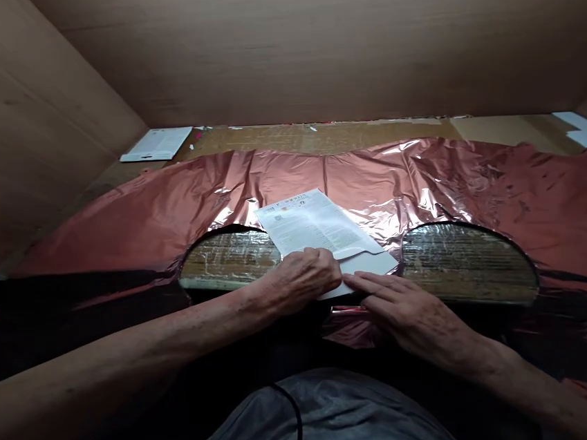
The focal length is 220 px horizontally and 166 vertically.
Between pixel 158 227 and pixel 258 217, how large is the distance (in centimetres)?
18.9

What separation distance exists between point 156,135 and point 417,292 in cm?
81.1

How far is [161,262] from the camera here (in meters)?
0.370

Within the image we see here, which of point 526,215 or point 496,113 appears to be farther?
point 496,113

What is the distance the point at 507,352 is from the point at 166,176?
655mm

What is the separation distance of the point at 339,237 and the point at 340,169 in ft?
0.682

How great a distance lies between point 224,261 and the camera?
0.363m

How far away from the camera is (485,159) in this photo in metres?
0.408

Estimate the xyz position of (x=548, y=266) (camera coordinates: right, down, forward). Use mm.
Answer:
(341, 82, 275)

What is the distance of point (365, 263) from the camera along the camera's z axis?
0.315 metres

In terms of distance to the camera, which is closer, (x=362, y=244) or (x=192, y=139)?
(x=362, y=244)

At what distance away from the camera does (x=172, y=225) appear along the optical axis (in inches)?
16.47

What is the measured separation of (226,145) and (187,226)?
1.062ft

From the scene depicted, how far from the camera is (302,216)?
38.4 cm

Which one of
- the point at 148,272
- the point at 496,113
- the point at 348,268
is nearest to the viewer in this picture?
the point at 348,268

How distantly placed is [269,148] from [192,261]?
1.239ft

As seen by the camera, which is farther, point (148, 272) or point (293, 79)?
point (293, 79)

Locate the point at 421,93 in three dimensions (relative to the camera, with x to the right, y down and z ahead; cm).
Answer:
(32.6, -42.7, 51.2)

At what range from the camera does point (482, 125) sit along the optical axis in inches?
19.21

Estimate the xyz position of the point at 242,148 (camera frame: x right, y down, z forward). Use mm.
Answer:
(-127, -242, 550)

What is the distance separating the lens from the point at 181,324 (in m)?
0.201

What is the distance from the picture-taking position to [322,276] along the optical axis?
23.7 cm

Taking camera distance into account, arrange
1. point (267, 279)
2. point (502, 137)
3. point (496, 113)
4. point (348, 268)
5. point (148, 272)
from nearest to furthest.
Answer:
point (267, 279), point (348, 268), point (148, 272), point (502, 137), point (496, 113)
